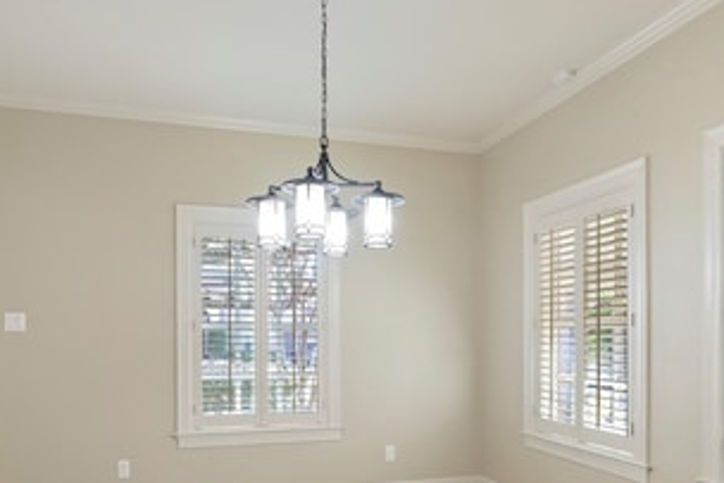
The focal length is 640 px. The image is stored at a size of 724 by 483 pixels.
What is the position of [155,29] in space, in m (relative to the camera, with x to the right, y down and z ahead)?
(-1.07, -1.08, 3.54)

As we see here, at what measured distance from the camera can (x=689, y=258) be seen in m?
3.23

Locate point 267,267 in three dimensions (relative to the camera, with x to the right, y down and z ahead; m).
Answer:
(-0.70, 0.22, 4.85)

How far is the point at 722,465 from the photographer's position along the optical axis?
9.44 feet

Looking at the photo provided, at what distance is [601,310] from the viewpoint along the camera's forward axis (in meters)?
3.89

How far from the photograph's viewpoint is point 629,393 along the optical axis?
3540 millimetres

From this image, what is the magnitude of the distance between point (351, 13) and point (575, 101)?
5.60 feet

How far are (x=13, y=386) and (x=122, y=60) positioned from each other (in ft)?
7.33

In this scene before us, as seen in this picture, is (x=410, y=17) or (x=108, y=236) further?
(x=108, y=236)

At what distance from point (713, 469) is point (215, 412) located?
3191 mm

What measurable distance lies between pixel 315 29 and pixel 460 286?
2.57 m

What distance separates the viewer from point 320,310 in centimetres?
490

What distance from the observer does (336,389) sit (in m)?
4.85

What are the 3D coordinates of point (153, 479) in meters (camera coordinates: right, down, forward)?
(-1.47, 1.69, 4.37)

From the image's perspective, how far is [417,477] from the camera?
499cm

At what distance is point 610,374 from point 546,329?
740 mm

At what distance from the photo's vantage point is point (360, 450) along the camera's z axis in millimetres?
4873

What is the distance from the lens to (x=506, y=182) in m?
5.10

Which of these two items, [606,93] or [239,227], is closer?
[606,93]

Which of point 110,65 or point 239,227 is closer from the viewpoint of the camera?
point 110,65

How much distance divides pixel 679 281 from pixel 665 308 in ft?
0.55
